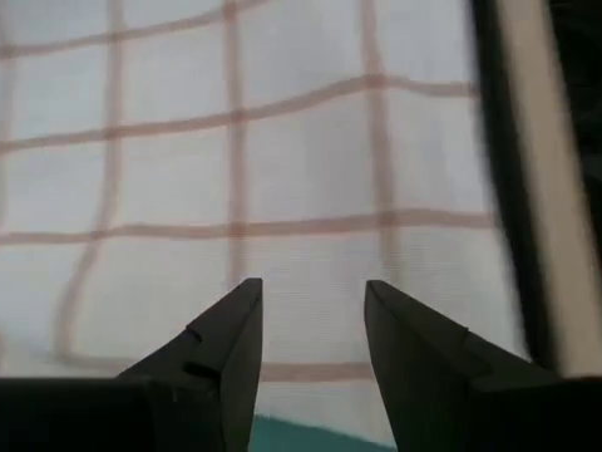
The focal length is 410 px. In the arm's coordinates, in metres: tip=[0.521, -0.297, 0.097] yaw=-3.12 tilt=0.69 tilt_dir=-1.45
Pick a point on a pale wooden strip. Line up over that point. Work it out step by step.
Pale wooden strip: pixel (532, 188)
Where the gripper would land: (309, 317)
Error right in the image ~ 0.089 m
Error up in the image ~ 0.049 m
Image right, in the arm's axes = (cos(yaw), sin(yaw)) = (cos(-3.12), sin(-3.12)) = (-1.000, -0.022)
Image up, in the arm's axes = (-sin(yaw), cos(yaw)) = (0.022, -1.000)
Move = error right * image right + error up * image up = 0.089 * (-1.000, -0.022) + 0.049 * (0.022, -1.000) = (-0.088, -0.051) m
Target = tip + move = (0.521, -0.297) + (-0.088, -0.051) = (0.433, -0.348) m
Distance to move = sqrt((-0.088)**2 + (-0.051)**2) = 0.102 m
Lined up before the move (within 0.02 m)? 0.102 >= 0.02, so no
